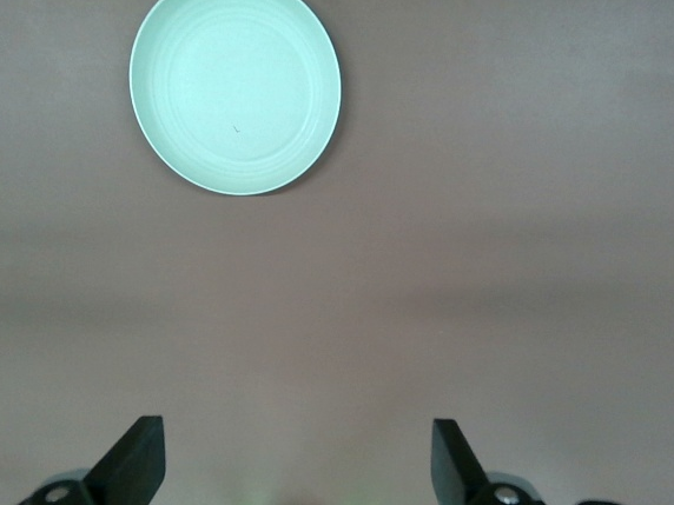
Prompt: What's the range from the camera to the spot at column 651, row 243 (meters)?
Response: Roughly 0.574 m.

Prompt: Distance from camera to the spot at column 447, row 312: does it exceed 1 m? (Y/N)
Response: N.

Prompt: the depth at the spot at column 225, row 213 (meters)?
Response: Roughly 0.552 m.

